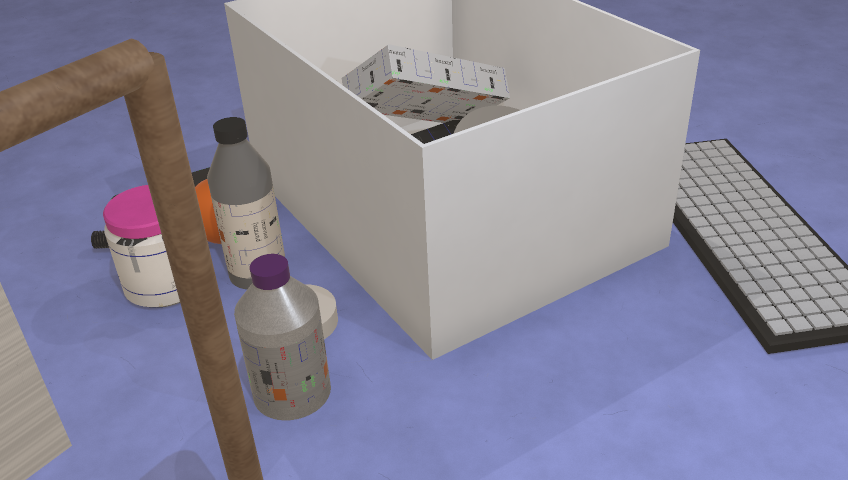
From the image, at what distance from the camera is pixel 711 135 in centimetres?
107.6

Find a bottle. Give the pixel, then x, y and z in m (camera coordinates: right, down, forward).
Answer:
(282,341), at (-0.111, 0.080, 0.657)

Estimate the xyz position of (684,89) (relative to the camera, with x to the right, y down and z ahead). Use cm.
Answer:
(24.1, -13.9, 77.3)

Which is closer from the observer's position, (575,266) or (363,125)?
(363,125)

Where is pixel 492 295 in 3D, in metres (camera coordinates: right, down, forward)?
(0.063, 0.051, 0.763)

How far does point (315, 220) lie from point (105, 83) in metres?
0.568

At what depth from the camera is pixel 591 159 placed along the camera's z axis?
0.748 m

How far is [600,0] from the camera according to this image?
148.8 cm

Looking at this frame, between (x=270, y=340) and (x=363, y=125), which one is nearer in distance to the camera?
(x=270, y=340)

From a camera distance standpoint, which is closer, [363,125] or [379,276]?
[363,125]

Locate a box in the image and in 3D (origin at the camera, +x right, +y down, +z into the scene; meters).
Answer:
(426,84), at (0.003, -0.166, 0.893)

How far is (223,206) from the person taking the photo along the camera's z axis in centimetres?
79.8

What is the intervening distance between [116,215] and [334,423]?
295mm

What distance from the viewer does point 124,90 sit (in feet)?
1.134

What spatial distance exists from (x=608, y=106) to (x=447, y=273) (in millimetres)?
202

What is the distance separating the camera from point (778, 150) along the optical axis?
40.89 inches

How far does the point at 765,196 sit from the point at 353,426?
53.3 centimetres

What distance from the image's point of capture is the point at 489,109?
90.7cm

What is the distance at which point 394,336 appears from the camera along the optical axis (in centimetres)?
78.8
